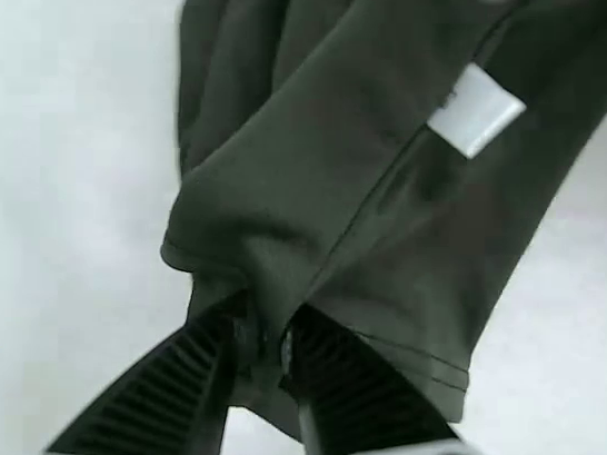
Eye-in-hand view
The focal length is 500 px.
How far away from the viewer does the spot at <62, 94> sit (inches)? 8.0 inches
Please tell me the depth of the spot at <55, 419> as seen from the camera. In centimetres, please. 24.7 centimetres
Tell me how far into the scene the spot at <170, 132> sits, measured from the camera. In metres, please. 0.199 metres
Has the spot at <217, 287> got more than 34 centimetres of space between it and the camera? No
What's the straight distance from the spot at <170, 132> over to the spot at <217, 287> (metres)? 0.080 metres
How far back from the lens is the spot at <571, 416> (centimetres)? 20.2 centimetres
